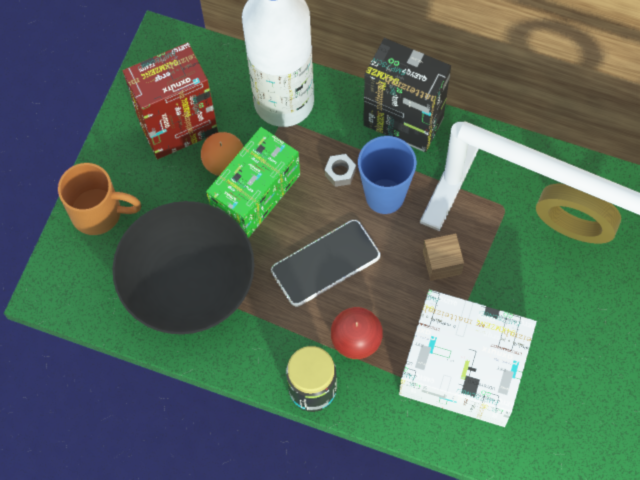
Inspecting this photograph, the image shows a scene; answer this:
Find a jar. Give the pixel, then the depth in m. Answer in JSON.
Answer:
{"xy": [311, 379], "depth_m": 1.707}

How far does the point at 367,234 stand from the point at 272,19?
0.34m

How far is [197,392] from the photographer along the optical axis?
2777mm

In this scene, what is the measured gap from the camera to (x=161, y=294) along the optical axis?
1858mm

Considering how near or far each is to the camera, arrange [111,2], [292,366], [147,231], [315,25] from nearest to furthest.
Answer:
[292,366], [147,231], [315,25], [111,2]

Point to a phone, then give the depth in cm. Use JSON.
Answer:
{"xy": [325, 263], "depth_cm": 186.6}

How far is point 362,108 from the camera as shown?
6.439 feet

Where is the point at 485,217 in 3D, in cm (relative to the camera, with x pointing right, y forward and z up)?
(23.3, 189.5, 3.2)

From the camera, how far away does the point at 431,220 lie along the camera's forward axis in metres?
1.88

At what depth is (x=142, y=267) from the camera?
186.0 cm

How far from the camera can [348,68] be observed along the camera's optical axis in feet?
7.71

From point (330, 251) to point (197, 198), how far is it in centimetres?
20.7

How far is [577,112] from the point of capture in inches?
86.86

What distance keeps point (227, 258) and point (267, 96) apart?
232 millimetres

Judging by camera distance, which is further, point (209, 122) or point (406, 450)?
point (209, 122)

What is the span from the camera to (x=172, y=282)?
186.4 cm

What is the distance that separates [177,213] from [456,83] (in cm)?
62.8

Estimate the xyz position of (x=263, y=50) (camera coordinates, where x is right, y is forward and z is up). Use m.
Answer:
(-0.073, 1.754, 0.246)

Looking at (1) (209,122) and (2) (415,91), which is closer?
(2) (415,91)
